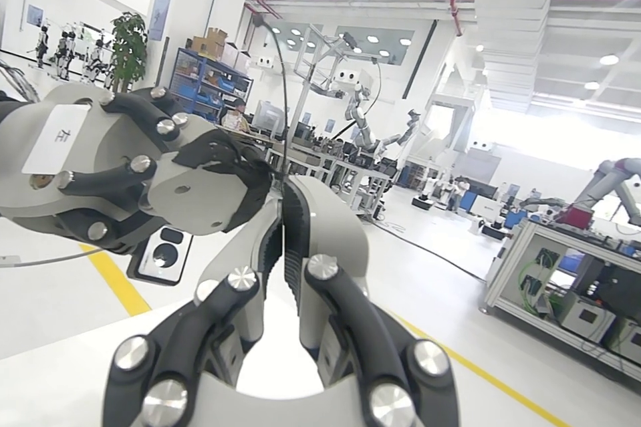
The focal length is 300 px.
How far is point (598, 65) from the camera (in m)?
4.77
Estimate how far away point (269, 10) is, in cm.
680.6
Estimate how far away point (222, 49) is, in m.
4.49
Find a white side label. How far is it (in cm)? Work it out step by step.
Pixel: (49, 156)
Opposite edges: (39, 174), (73, 105)
Span in the image = √((73 − 39)² + (174 − 105)²) = 77 px
Actual span ≈ 3.6 cm
Depth = focal length × actual span ÷ span in the image = 300 × 3.6 ÷ 77 = 14.0 cm
